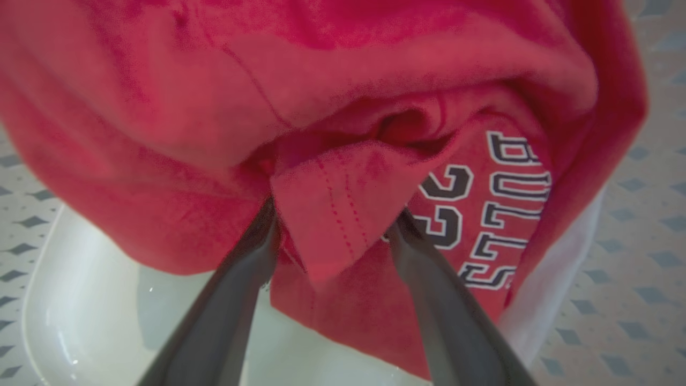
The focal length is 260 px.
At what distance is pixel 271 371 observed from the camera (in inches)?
5.20

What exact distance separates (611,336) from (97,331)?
1.014ft

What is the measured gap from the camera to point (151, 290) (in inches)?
4.87

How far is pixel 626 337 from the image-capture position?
0.167 metres

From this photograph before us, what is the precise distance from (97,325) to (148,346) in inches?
1.02

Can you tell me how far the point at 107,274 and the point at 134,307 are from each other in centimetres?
2.1

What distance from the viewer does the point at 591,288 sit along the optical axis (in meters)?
0.165

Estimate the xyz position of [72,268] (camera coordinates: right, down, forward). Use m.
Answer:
(-0.129, 0.040, 0.117)

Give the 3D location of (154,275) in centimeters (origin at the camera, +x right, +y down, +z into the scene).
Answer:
(-9.2, 4.4, 12.3)

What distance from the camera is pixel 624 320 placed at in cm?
16.6

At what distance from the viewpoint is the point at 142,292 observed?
123mm

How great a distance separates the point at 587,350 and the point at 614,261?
0.208 ft

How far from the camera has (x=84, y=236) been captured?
4.61 inches

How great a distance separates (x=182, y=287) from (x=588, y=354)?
0.257 metres

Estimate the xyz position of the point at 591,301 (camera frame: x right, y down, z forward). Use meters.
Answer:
(0.166, 0.078, 0.165)

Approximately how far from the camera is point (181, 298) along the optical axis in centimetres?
12.5

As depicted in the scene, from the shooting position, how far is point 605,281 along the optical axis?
0.164 m
